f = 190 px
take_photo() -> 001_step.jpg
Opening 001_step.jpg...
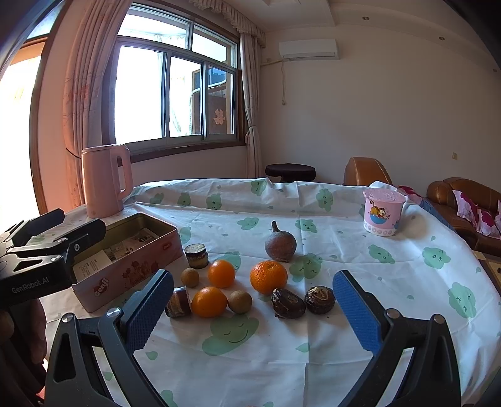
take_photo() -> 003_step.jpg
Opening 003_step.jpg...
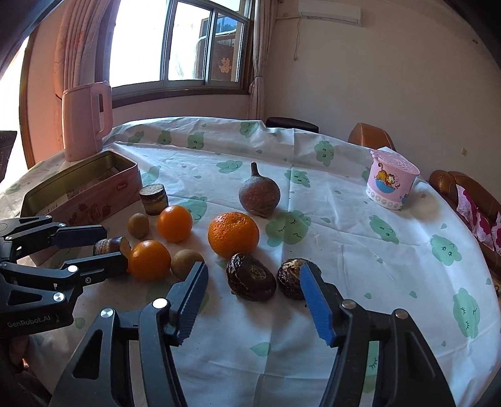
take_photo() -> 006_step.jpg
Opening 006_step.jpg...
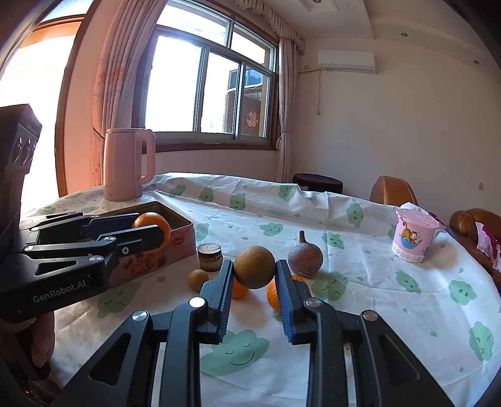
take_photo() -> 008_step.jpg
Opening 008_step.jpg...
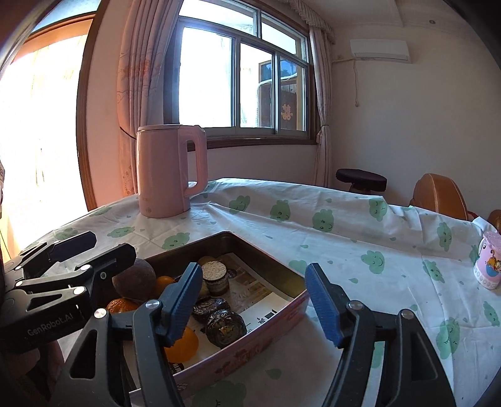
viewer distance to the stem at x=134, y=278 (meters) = 0.15
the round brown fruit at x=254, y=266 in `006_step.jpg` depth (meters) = 0.11
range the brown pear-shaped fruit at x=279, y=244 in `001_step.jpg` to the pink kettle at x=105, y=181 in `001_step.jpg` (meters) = 0.53
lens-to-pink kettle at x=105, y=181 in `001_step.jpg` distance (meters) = 0.44
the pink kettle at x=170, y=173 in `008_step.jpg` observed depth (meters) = 0.40
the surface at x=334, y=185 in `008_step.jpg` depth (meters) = 2.29
